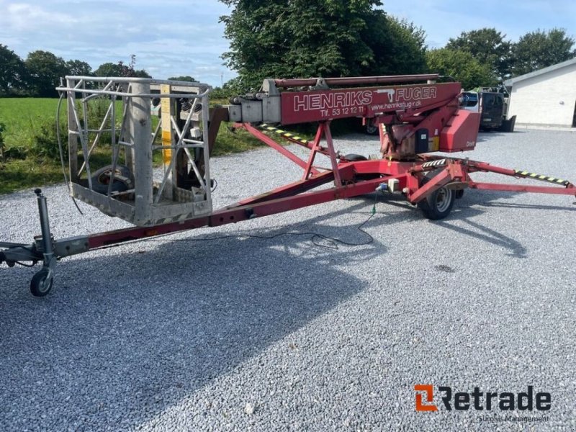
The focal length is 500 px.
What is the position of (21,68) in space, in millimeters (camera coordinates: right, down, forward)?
(-30568, -16872, 56938)

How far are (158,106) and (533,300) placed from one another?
13.5ft

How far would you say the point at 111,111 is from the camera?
453 cm

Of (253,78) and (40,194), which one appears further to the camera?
(253,78)

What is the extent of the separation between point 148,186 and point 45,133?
8149 millimetres

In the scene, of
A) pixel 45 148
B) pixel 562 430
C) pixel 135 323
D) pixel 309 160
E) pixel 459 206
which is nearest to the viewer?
pixel 562 430

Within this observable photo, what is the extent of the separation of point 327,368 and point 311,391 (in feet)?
0.95

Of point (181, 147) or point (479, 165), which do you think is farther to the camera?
point (479, 165)

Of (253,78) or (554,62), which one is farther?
(554,62)

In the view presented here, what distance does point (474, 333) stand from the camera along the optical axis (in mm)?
4059

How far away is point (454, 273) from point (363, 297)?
126 cm

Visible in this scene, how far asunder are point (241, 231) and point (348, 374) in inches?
132

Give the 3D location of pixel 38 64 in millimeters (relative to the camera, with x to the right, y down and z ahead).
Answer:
(-29137, -17701, 58031)

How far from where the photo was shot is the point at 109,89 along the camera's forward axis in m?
4.70

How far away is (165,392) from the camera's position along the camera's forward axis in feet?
10.5

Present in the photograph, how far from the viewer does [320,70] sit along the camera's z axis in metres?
18.7

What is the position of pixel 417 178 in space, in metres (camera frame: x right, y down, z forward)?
(1.83, -0.54, 7.04)

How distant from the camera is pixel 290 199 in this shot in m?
5.92

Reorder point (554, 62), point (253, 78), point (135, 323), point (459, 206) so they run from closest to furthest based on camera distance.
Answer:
point (135, 323) → point (459, 206) → point (253, 78) → point (554, 62)

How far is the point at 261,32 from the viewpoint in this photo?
776 inches

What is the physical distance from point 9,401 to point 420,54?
23279 mm

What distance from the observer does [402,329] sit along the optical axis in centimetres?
409

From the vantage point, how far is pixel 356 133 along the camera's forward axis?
71.5ft
